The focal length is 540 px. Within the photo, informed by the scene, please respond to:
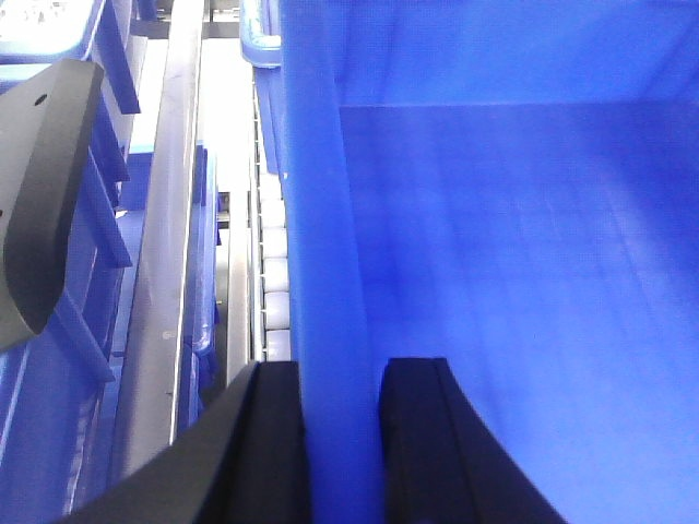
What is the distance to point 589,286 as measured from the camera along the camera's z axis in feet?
1.01

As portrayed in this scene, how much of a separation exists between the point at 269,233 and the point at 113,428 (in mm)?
200

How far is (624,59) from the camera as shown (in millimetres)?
341

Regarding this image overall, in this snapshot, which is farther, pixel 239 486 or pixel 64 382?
pixel 64 382

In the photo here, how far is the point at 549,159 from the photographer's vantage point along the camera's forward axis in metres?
0.35

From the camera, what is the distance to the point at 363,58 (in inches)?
12.66

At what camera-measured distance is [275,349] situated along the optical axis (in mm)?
418

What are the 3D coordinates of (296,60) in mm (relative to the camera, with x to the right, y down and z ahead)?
(-12, -53, 159)

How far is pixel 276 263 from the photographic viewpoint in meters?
0.45

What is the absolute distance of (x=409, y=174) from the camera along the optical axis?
328mm

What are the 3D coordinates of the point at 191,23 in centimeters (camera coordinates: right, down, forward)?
(-16.2, -24.3, 60.4)

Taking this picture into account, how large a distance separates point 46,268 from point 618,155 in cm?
34.0

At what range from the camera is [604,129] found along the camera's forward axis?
0.36 metres

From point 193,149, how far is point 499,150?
28.0 centimetres

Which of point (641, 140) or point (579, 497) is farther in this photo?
point (641, 140)

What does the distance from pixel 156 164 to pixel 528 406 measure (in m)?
0.36

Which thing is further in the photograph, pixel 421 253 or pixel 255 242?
pixel 255 242

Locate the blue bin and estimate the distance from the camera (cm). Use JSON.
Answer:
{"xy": [512, 273], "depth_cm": 30.5}
